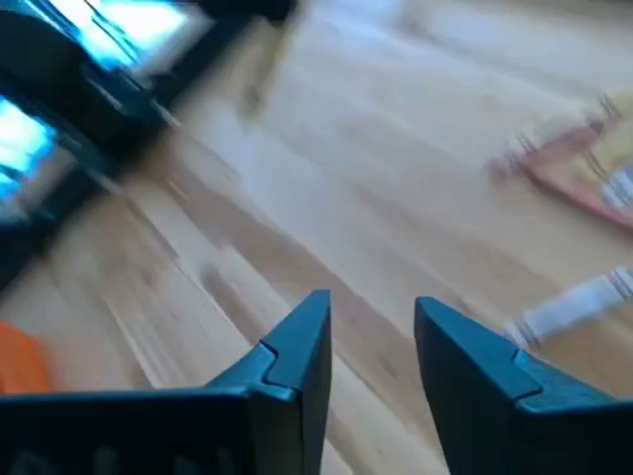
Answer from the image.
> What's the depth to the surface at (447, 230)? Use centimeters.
31.4 centimeters.
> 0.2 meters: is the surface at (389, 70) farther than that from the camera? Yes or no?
Yes.
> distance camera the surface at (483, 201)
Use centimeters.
31.0 centimeters.
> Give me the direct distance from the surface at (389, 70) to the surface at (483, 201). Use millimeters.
178 millimeters.
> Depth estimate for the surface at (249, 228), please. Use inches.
15.9 inches.
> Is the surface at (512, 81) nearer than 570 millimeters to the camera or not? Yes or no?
Yes.
